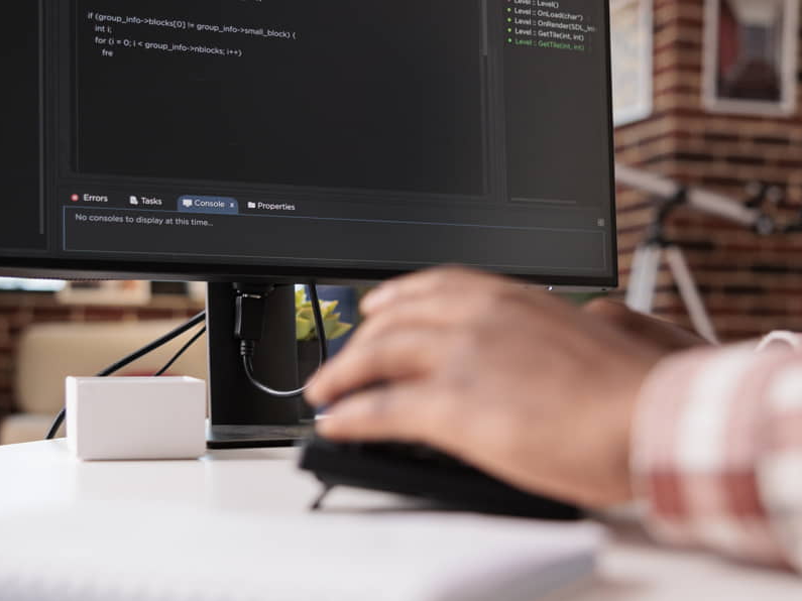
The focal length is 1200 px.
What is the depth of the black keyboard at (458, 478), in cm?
49.6
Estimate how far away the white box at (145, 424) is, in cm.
80.1
